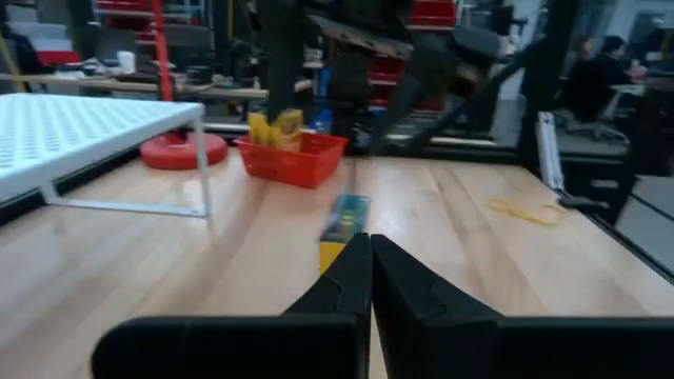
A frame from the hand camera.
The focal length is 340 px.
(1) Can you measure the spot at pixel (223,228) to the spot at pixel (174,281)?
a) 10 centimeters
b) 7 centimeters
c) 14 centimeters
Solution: a
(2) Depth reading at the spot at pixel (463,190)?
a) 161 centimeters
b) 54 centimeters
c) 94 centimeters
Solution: b
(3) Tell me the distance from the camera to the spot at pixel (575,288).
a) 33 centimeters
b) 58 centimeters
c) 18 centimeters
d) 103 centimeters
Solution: a
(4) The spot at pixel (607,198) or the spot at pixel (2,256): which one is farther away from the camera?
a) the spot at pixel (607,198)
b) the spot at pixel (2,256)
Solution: a
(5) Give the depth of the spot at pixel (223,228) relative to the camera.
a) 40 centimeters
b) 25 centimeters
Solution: a
